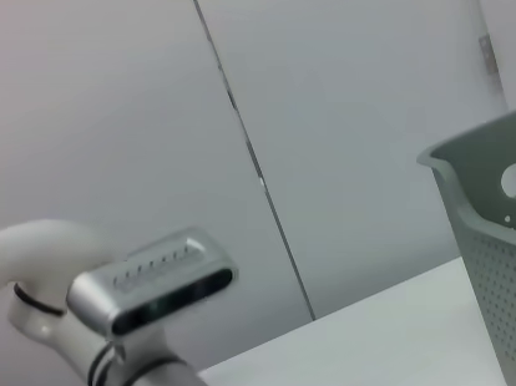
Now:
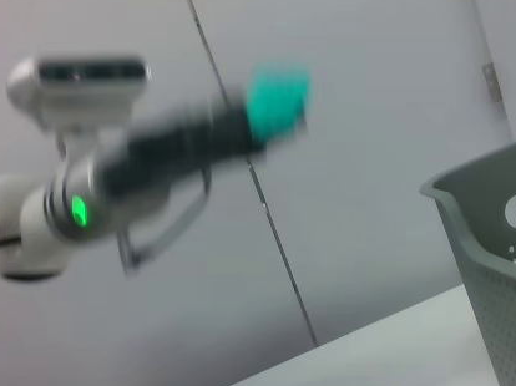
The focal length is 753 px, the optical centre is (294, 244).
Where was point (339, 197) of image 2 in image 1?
[336, 171]
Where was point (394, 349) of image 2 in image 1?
[391, 320]
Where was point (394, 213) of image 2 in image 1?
[391, 187]
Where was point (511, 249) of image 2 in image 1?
[507, 219]
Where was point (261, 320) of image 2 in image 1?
[258, 294]
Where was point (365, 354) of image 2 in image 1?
[362, 326]
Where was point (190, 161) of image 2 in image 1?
moved
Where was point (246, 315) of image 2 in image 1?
[243, 289]
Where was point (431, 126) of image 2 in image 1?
[428, 99]
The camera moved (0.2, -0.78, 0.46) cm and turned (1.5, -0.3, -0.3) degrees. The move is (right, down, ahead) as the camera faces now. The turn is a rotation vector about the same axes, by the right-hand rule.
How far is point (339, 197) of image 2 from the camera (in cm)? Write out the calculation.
Same point in image 1: (336, 171)
Lens distortion: small
Corrected for the turn = (336, 171) rotated by (-1.5, 0.3, 0.3) degrees = (340, 191)
Shift in y = 191 - 197 = -6 px, too small to triangulate
Depth by eye ≈ 91.1 cm
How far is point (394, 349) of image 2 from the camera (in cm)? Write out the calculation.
Same point in image 1: (391, 320)
Lens distortion: small
Corrected for the turn = (391, 320) rotated by (-1.5, 0.3, 0.3) degrees = (395, 341)
Shift in y = 341 - 349 = -8 px, too small to triangulate
Depth by eye ≈ 79.4 cm
